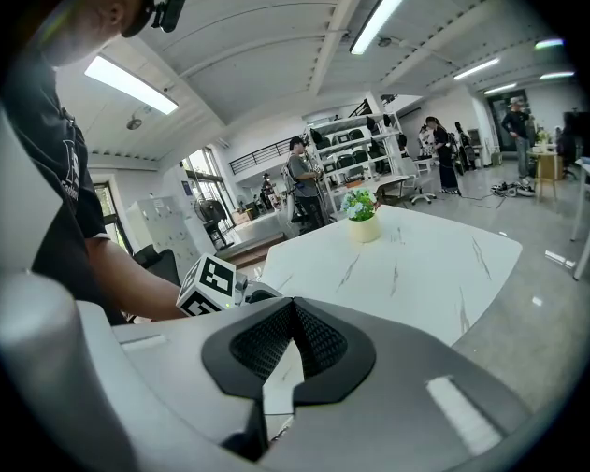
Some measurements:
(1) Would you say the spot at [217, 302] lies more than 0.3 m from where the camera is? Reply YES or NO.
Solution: NO
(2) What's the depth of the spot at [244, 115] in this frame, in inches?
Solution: 83.6
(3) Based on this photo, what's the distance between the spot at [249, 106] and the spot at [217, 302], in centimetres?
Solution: 326.6
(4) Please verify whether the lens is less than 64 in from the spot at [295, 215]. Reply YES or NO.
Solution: NO
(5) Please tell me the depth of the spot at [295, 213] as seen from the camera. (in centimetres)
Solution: 274.0
